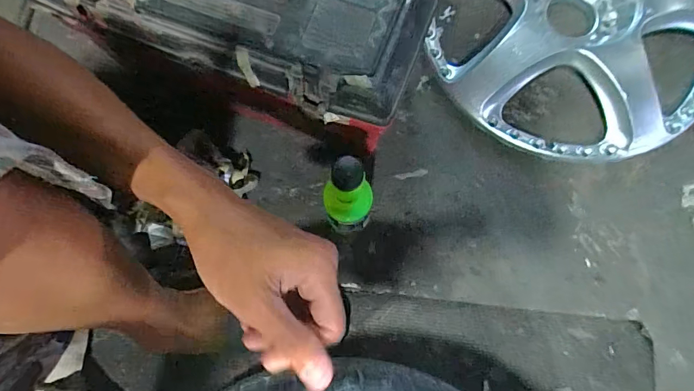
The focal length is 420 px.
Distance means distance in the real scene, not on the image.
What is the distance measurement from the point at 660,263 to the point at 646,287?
39 mm

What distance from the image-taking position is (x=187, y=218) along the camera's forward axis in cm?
25.9

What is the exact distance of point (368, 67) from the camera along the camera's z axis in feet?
1.299

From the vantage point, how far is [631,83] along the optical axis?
0.580 meters

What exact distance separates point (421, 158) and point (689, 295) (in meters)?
0.388

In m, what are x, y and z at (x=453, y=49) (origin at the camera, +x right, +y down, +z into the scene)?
(0.163, -0.221, 0.640)

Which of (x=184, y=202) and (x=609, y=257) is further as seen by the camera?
(x=609, y=257)

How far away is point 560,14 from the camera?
64.8 cm

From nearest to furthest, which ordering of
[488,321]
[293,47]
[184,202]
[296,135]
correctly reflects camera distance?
[184,202] < [293,47] < [488,321] < [296,135]

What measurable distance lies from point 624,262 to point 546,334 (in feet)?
0.486

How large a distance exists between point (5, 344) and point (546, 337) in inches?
22.49

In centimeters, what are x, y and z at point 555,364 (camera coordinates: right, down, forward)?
(26.2, 21.2, 52.8)

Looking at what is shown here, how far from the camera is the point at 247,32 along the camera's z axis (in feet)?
1.333

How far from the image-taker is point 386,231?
57.0 centimetres

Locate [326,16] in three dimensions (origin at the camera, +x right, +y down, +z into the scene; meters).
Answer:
(-0.020, -0.173, 0.407)

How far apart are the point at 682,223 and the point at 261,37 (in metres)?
0.591

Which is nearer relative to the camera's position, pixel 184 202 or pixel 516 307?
pixel 184 202

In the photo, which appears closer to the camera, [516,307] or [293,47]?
[293,47]

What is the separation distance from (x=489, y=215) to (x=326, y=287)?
37.1 centimetres

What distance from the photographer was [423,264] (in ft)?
1.835

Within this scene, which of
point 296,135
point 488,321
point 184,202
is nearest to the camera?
point 184,202

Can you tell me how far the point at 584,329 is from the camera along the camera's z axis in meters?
0.536

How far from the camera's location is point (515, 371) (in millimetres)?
529
